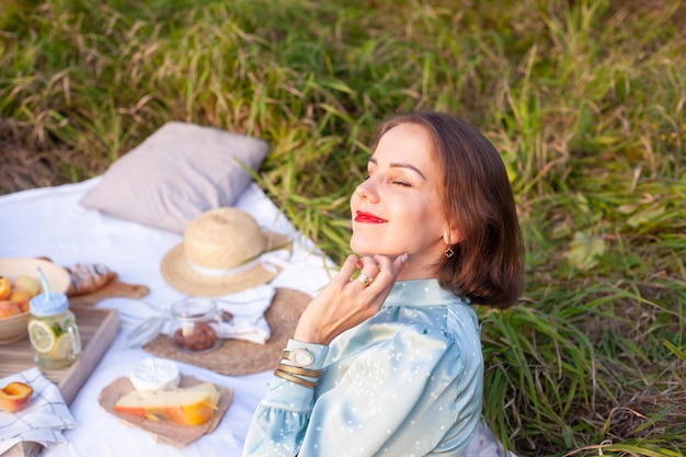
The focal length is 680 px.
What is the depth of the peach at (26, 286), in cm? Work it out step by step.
Edges: (15, 279), (40, 291)
Real size ≈ 11.9 cm
Apparent size = √((40 − 15)² + (291 − 279)²) = 28 px
Depth = focal length × real size ÷ apparent size = 680 × 11.9 ÷ 28 = 289.0 cm
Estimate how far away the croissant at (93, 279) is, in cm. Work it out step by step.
Edges: (70, 280), (115, 274)
Real size ≈ 22.0 cm
Apparent size = √((115 − 70)² + (280 − 274)²) = 45 px
Depth = focal length × real size ÷ apparent size = 680 × 22.0 ÷ 45 = 332.4 cm
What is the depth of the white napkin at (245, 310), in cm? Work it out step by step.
Edges: (214, 300), (272, 300)
Real size ≈ 27.3 cm
Apparent size = 272 − 214 = 58 px
Depth = focal length × real size ÷ apparent size = 680 × 27.3 ÷ 58 = 320.1 cm
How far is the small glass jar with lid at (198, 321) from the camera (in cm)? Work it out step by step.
Edges: (195, 297), (195, 351)
Real size ≈ 23.2 cm
Apparent size = 351 − 297 = 54 px
Depth = focal length × real size ÷ apparent size = 680 × 23.2 ÷ 54 = 292.1 cm
